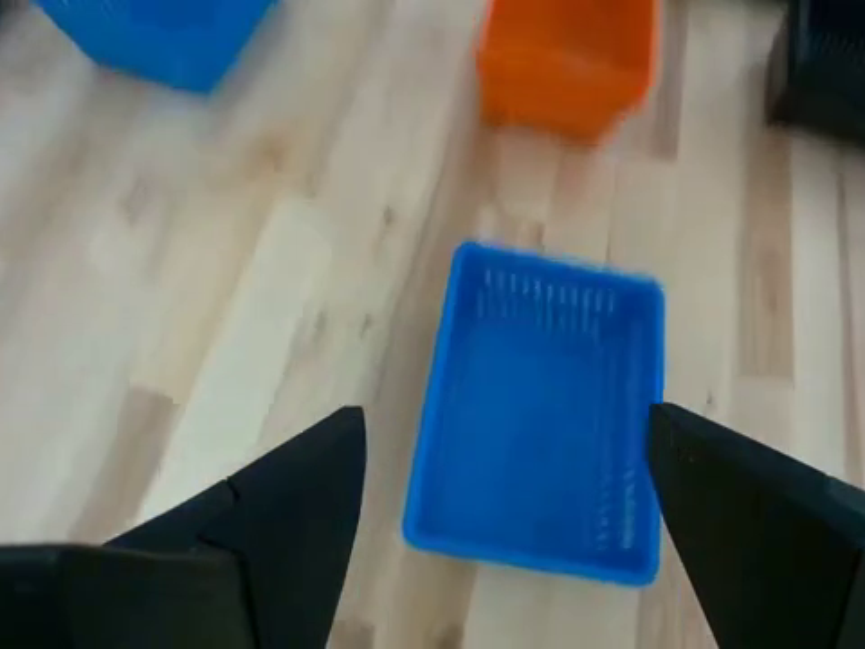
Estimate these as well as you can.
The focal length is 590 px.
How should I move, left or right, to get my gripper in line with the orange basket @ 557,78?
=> right
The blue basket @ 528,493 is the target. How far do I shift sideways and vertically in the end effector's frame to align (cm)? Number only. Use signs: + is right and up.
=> [+3.1, -13.9]
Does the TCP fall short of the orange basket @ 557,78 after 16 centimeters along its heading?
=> yep
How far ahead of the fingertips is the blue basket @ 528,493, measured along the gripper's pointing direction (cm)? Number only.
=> 17.6
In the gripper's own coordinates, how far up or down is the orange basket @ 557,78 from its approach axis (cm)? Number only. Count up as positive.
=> +8.0
